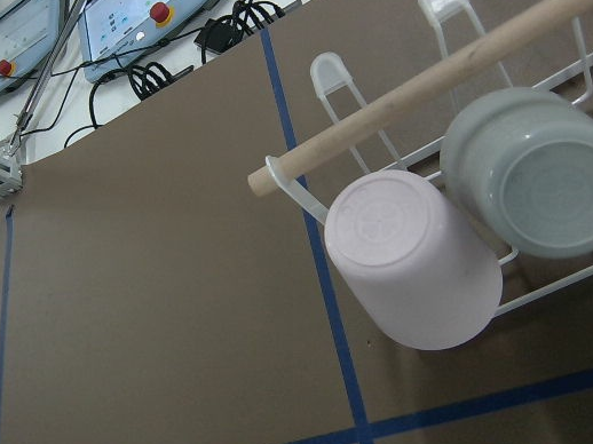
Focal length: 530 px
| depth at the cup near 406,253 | 23 cm |
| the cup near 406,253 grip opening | 6 cm |
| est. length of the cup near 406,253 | 9 cm |
